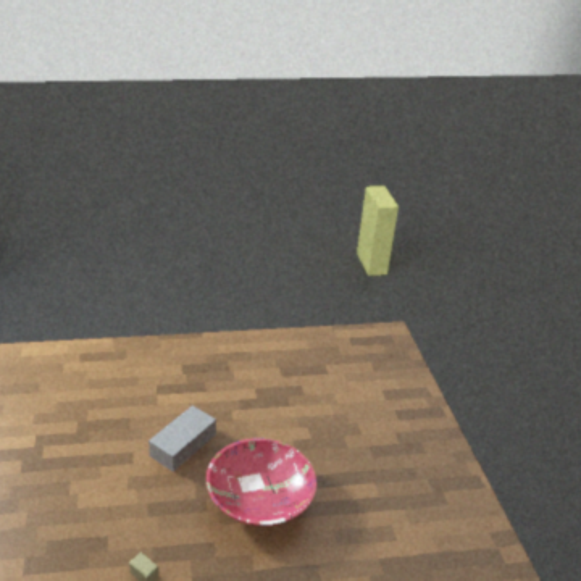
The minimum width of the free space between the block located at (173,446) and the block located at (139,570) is 14.3 centimetres.
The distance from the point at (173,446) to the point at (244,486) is 10.9 centimetres.
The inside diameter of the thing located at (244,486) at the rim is 13.3 centimetres.
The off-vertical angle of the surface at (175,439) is 89 degrees.
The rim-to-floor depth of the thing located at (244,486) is 2.9 centimetres.
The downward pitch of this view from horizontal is 34 degrees.
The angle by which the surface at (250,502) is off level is 0 degrees.
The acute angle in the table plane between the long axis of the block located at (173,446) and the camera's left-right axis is 55 degrees.
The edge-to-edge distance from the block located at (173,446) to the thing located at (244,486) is 4.6 centimetres.
